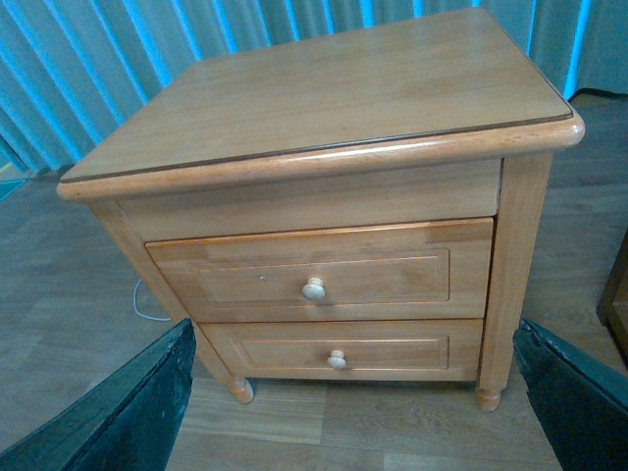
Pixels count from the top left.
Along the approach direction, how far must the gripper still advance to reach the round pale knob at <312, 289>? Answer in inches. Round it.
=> About 10 in along the axis.
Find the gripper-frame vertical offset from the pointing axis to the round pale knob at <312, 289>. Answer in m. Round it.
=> The TCP, moving up or down in the gripper frame to center on the round pale knob at <312, 289>, needs to go 0.19 m down.
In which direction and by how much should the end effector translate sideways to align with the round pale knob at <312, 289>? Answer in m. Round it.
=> Roughly 0.01 m left for the round pale knob at <312, 289>.
